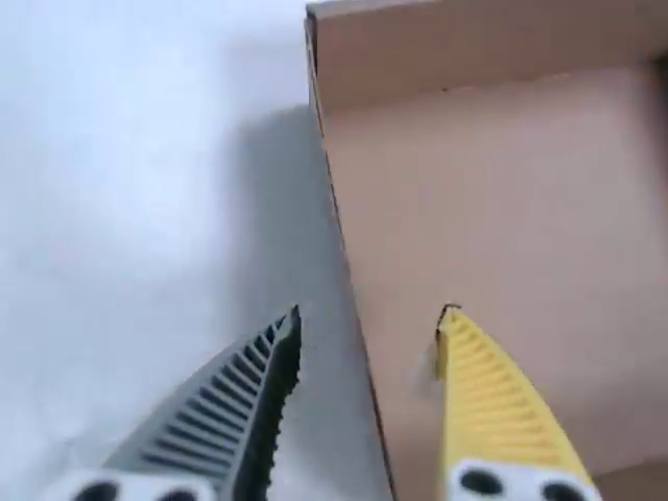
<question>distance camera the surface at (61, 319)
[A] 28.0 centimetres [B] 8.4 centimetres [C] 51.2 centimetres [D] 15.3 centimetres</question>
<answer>[D] 15.3 centimetres</answer>
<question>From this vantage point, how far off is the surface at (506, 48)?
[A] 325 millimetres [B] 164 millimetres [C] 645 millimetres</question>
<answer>[B] 164 millimetres</answer>
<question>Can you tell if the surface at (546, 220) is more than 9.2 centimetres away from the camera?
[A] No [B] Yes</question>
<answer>[B] Yes</answer>
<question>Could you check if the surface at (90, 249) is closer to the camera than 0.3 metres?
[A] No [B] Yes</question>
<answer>[B] Yes</answer>
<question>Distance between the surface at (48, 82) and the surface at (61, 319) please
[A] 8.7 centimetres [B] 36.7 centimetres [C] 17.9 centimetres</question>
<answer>[A] 8.7 centimetres</answer>
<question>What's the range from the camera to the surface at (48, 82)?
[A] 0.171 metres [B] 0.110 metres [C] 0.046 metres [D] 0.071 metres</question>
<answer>[A] 0.171 metres</answer>
